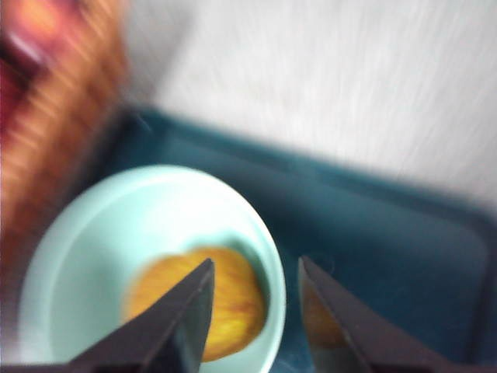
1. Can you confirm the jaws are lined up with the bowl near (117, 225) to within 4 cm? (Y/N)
N.
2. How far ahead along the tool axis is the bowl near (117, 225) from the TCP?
The bowl near (117, 225): 6.4 cm.
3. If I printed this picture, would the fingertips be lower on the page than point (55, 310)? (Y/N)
N.
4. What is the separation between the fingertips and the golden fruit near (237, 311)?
4.9 cm away.
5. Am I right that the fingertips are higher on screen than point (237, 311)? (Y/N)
Y.
